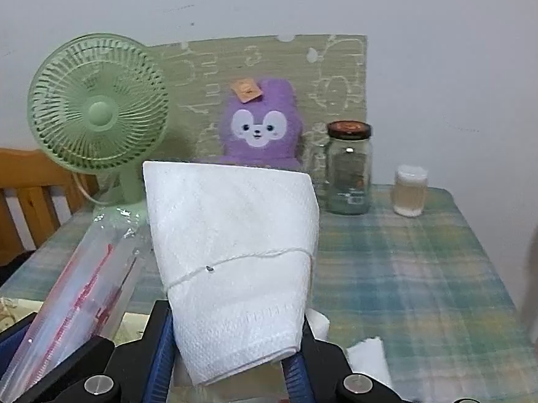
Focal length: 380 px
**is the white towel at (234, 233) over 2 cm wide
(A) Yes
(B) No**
A

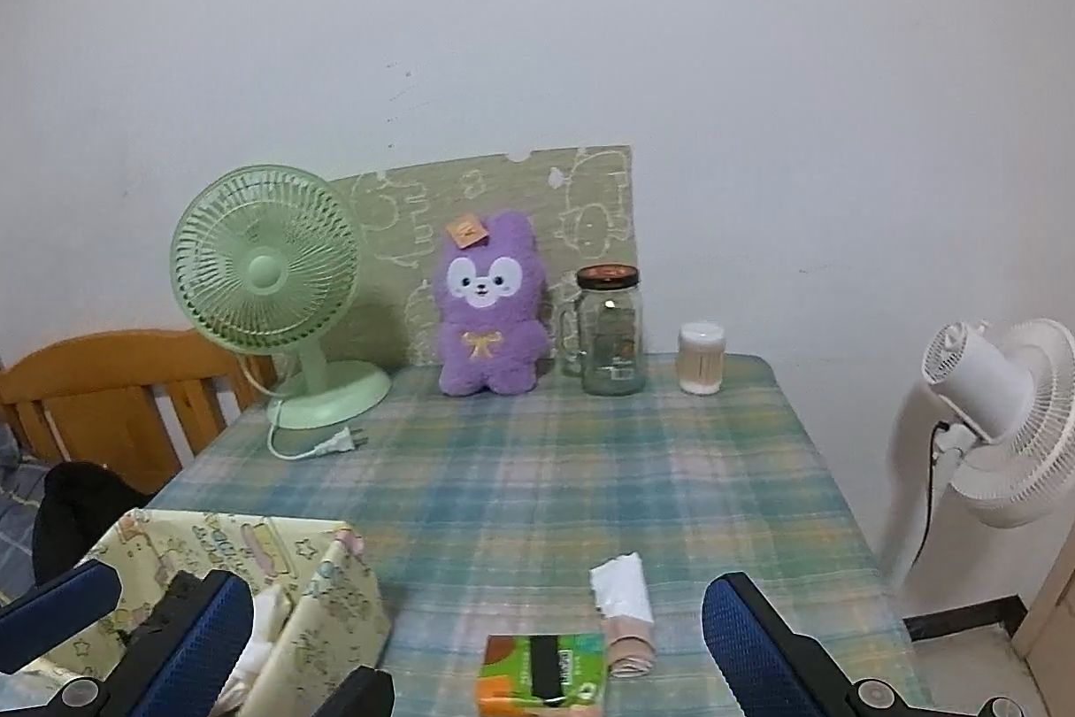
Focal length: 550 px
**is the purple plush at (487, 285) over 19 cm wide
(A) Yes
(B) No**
B

